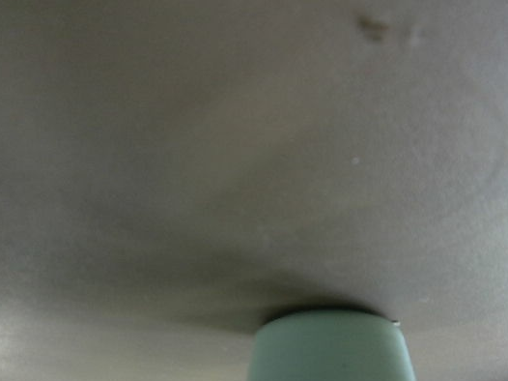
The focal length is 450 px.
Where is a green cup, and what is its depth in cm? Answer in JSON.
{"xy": [331, 375], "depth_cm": 13.6}
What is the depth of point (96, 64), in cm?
6.4
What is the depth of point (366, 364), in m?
0.14
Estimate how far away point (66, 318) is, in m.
0.16
